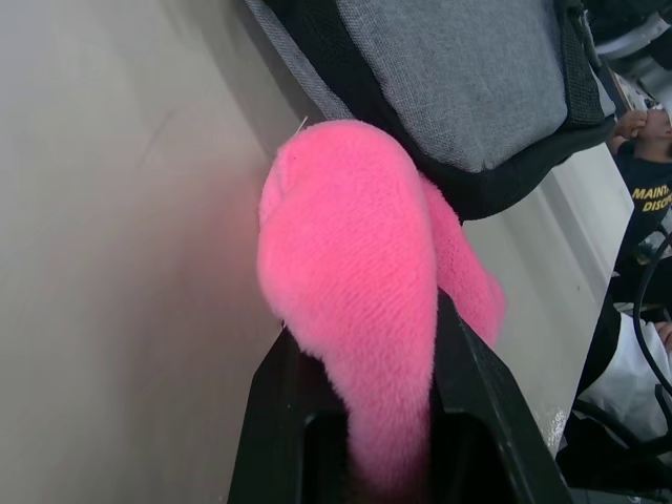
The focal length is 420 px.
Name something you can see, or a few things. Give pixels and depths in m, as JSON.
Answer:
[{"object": "pink fluffy charm", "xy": [353, 314], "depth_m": 0.059}]

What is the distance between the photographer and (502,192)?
14.3 cm

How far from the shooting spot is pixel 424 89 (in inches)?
4.77

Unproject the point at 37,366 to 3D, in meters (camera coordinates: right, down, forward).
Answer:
(-0.056, 0.022, 0.076)

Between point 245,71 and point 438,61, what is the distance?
61 mm

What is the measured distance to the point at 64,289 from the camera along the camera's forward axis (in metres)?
0.082

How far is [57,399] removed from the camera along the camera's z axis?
0.252ft

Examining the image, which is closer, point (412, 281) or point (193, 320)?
point (412, 281)

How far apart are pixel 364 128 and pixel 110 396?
7.4 cm

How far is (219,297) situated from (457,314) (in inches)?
2.34

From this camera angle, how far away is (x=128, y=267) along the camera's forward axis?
9.1 centimetres

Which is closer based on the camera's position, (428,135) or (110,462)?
(110,462)

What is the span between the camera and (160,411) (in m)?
0.087

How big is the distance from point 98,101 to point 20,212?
34 millimetres

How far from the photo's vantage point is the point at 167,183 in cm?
10.3

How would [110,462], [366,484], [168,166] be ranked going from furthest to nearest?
[168,166] → [110,462] → [366,484]

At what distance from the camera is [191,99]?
11.5 cm

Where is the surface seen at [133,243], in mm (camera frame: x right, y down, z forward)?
(-46, -2, 93)
